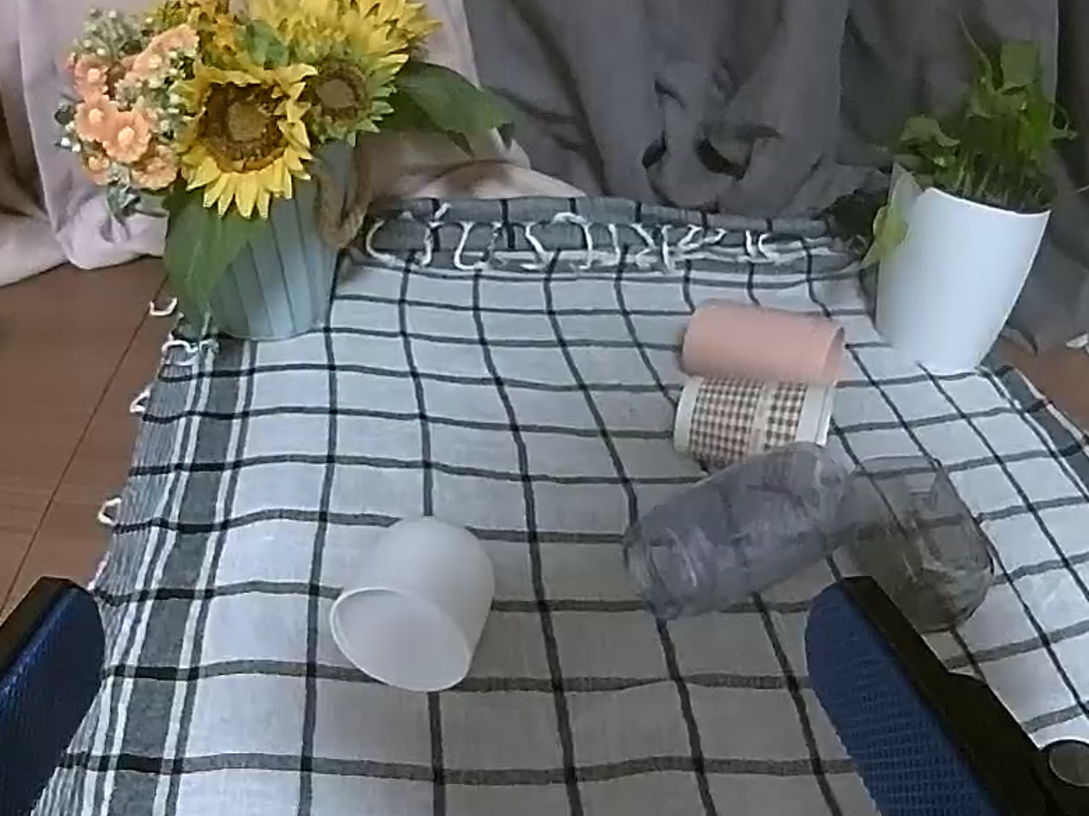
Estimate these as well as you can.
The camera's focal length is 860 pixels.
From this photo, how wide is the white cup located at (413, 611)? Roughly is fine. Use a full sentence. For the white cup located at (413, 611), the width is 61mm.
Tell me which of the ribbed blue vase located at (273, 290) and the houndstooth paper cup located at (724, 423) sits nearer to the lens. Use a full sentence. Of the ribbed blue vase located at (273, 290) and the houndstooth paper cup located at (724, 423), the camera is closer to the houndstooth paper cup.
